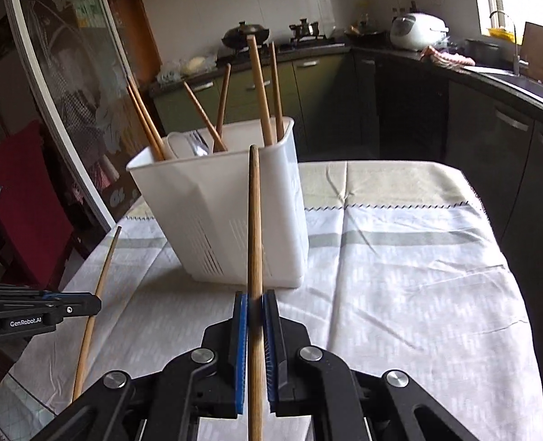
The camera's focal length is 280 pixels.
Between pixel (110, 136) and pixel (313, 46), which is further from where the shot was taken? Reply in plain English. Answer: It's pixel (313, 46).
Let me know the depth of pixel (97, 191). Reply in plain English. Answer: The camera is 0.85 m from pixel (97, 191).
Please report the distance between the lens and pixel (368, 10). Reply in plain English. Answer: Somewhere near 1.65 m.
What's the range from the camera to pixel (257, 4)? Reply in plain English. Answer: Its depth is about 1.64 m.
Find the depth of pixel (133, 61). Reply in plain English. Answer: Roughly 1.34 m.
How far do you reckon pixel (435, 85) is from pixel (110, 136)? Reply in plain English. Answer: About 1.33 m.
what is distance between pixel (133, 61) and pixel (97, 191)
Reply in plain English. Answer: 1.02 m
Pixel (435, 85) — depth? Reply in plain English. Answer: Looks like 0.86 m.
